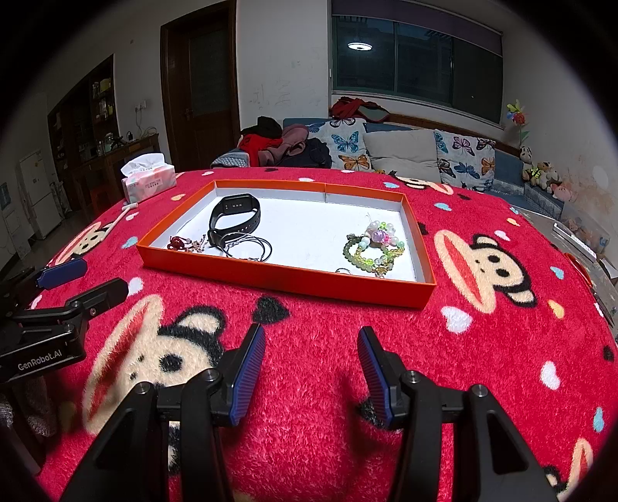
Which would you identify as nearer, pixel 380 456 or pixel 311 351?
pixel 380 456

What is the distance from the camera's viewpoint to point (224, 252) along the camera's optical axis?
0.808 feet

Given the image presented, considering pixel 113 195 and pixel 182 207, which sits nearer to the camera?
pixel 182 207

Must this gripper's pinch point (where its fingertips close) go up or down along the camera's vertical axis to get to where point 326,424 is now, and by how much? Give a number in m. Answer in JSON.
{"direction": "down", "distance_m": 0.056}

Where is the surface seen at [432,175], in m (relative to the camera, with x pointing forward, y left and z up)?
(1.501, -0.913, 0.676)

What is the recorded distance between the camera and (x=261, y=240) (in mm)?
263

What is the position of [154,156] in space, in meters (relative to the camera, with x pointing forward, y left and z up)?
(0.430, 0.369, 0.261)

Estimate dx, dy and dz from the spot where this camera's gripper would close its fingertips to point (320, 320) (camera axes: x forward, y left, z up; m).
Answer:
(0.054, -0.007, -0.006)

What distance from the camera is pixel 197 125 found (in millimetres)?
1951

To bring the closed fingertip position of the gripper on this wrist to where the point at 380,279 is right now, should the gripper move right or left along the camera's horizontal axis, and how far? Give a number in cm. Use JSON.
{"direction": "right", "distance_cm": 5.2}

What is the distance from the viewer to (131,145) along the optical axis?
5.172 feet

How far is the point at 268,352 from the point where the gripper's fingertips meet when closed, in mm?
47

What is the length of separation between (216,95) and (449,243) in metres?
2.502

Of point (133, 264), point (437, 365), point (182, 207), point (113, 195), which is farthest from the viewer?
point (113, 195)

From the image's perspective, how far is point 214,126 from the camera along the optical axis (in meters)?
1.949

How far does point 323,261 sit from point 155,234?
0.658 ft

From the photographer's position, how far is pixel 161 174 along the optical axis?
41.1 cm

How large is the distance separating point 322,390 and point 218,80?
2.614 metres

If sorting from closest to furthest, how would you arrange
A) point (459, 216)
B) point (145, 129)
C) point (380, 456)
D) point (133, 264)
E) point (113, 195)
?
1. point (380, 456)
2. point (133, 264)
3. point (459, 216)
4. point (113, 195)
5. point (145, 129)

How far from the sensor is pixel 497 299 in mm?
191

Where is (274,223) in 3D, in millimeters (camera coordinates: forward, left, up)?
(293, 45, 54)

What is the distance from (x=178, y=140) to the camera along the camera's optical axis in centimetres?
196.8

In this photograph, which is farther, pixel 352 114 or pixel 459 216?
pixel 352 114

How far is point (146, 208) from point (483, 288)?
548 mm

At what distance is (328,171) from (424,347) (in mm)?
421

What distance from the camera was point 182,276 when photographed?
8.58 inches

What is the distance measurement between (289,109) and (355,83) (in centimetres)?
93.8
